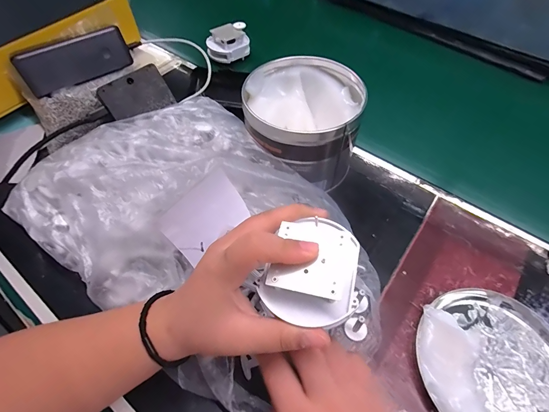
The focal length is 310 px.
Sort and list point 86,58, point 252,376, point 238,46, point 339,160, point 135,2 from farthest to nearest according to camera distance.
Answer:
point 135,2
point 238,46
point 86,58
point 339,160
point 252,376

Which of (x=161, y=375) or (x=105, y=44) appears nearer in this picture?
(x=161, y=375)

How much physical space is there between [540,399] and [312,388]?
0.202 metres

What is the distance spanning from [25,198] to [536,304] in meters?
0.511

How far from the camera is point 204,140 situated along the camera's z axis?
0.339 meters

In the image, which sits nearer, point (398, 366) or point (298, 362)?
point (298, 362)

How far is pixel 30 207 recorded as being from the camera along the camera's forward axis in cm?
30.8

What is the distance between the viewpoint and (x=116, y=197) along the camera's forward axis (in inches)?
10.73

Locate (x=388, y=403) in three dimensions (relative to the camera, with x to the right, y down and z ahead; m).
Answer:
(0.091, 0.159, 0.249)

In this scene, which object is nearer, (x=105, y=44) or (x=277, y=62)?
(x=277, y=62)

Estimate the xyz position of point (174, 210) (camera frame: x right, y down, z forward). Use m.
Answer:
(-0.085, 0.003, 0.263)

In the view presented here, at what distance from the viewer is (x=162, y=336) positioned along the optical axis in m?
0.207

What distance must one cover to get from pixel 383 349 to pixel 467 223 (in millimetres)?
176

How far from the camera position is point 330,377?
19.8 cm

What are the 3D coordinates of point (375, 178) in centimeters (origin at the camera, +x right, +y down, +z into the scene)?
(12.4, -3.4, 38.1)

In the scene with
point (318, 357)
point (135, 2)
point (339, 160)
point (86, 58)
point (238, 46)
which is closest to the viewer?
point (318, 357)

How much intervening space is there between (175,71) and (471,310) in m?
0.535

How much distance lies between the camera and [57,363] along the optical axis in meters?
0.217

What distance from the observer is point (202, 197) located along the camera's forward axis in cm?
27.1

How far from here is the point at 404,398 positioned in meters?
0.253

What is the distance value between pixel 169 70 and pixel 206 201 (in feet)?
1.146

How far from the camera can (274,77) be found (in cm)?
36.0

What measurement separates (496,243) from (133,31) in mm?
570
